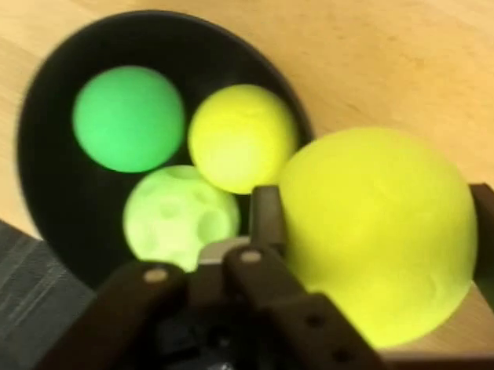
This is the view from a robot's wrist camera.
Reading the objects left to right like words in a sentence, does the yellow ball near 242,129 come after or before the green ball near 126,108?
after

If this photo were rotated 90 degrees counterclockwise, would the yellow ball near 242,129 be above or below the green ball near 126,108?
above

